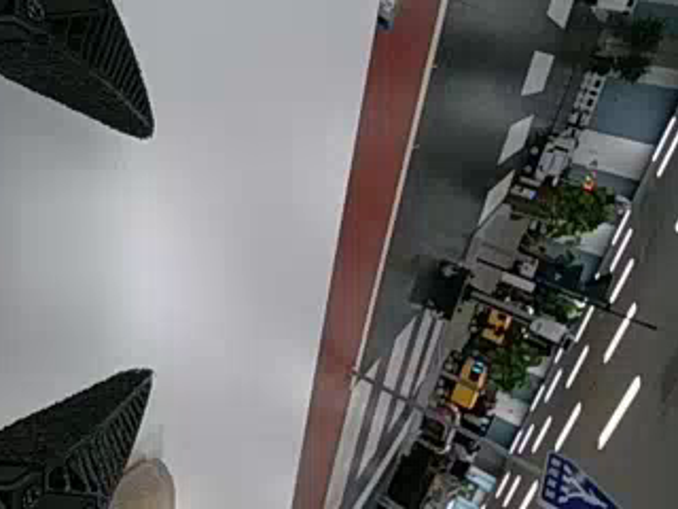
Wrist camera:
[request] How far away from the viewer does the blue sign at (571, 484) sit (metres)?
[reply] Depth: 2.992 metres.
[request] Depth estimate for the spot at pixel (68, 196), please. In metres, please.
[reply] Around 0.239 metres.
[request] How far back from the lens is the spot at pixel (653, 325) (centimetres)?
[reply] 631.6 centimetres, roughly.
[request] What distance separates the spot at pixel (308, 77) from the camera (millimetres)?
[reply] About 367 millimetres.
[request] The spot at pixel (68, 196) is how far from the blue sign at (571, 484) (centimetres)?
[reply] 356.3 centimetres or so.
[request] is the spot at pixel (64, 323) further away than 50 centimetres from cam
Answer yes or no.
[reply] no
